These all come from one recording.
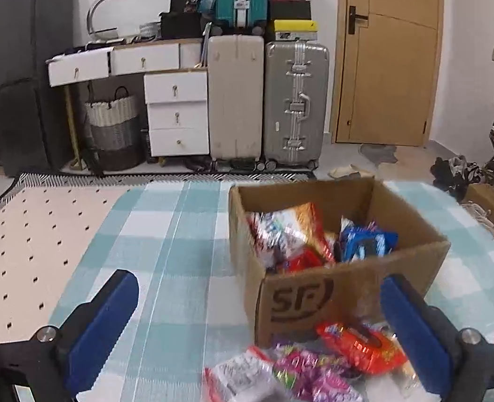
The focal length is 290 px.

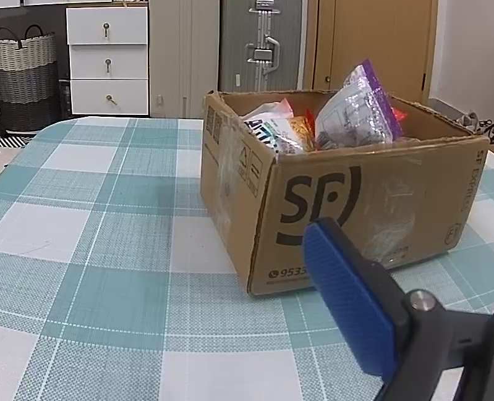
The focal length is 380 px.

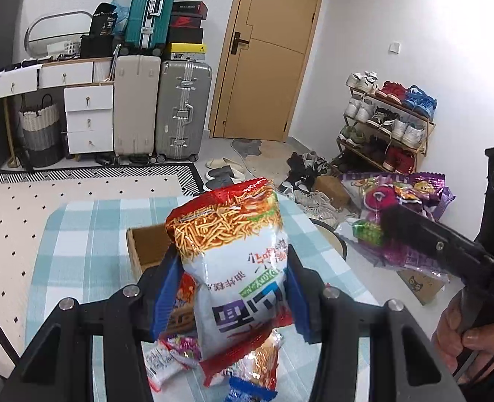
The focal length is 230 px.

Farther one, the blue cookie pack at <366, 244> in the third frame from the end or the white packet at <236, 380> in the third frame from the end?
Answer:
The blue cookie pack.
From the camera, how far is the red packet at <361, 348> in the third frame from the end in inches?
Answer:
8.5 in.
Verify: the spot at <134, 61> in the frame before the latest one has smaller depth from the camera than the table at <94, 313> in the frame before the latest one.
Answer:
No.
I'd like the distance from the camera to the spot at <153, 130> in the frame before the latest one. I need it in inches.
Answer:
20.4 in.
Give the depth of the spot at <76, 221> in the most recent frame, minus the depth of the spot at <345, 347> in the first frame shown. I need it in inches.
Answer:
7.9 in.
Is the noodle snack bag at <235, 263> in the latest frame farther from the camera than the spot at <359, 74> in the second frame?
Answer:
No.
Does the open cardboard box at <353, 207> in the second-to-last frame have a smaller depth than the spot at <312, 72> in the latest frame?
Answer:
Yes.
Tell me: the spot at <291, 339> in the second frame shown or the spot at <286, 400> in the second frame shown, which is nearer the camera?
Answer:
The spot at <286, 400> in the second frame shown.
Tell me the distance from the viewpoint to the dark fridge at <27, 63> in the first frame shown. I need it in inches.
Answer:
49.2 in.
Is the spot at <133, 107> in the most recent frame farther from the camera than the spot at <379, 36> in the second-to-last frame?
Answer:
No.
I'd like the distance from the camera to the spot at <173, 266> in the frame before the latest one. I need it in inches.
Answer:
11.1 in.
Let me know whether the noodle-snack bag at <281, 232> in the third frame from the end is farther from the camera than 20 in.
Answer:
No.
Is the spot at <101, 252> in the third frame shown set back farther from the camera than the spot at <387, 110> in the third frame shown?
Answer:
No.
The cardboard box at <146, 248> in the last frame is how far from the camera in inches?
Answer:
14.7 in.
